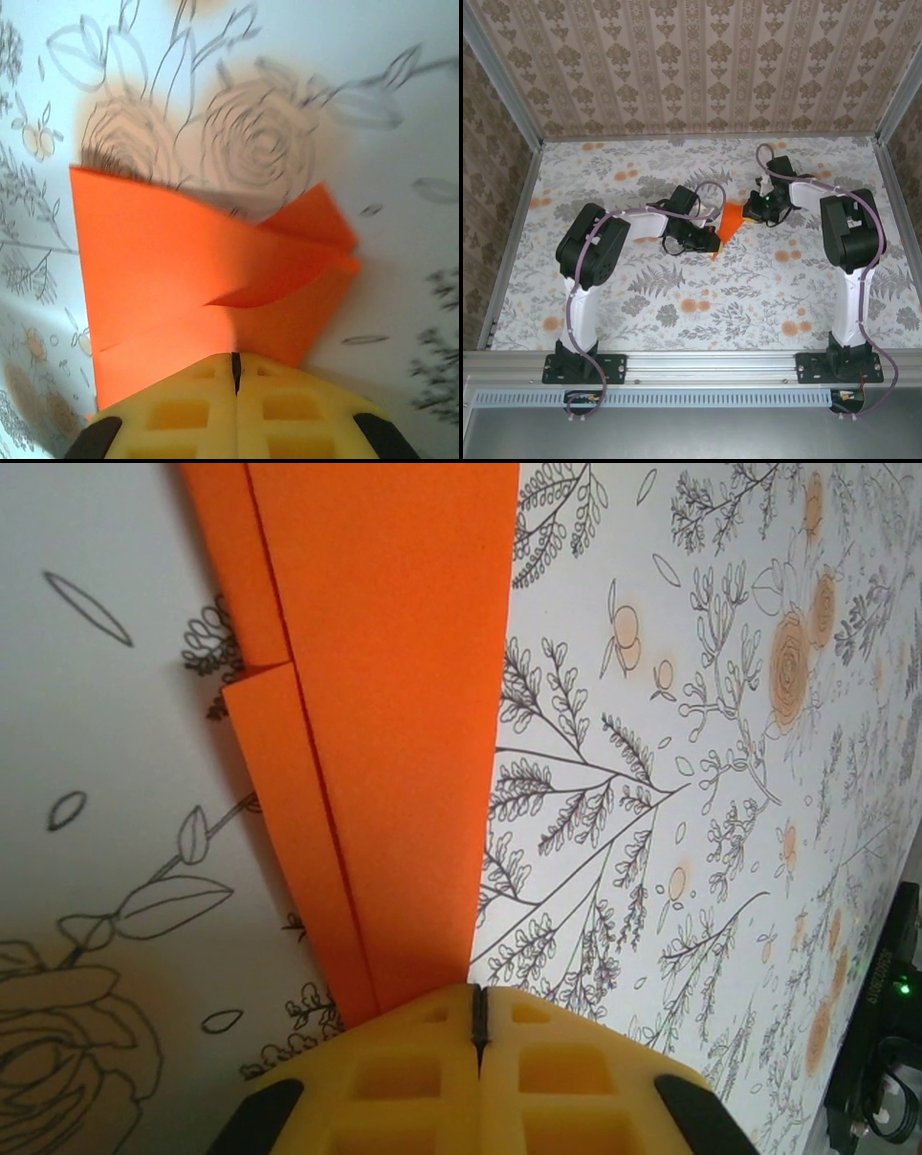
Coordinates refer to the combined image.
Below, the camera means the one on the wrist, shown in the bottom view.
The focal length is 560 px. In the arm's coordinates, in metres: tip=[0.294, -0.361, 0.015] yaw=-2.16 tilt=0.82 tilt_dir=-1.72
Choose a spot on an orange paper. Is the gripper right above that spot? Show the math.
Orange paper: pixel (389, 680)
Going straight down, the gripper lands at: (462, 1007)
Gap right in the picture: about -0.018 m
Gap up in the picture: about 0.054 m
Picture right, in the arm's axes = (cos(yaw), sin(yaw)) = (cos(-2.16), sin(-2.16)) = (-0.556, -0.831)
Picture up, in the arm's axes = (-sin(yaw), cos(yaw)) = (0.831, -0.556)
Move = gap right * picture right + gap up * picture up = -0.018 * (-0.556, -0.831) + 0.054 * (0.831, -0.556) = (0.055, -0.015) m
Goal = tip + move = (0.294, -0.361) + (0.055, -0.015) = (0.349, -0.376) m
Distance to move = sqrt(0.055^2 + (-0.015)^2) = 0.057 m
Lined up (within 0.02 m)? 0.057 >= 0.02, so no
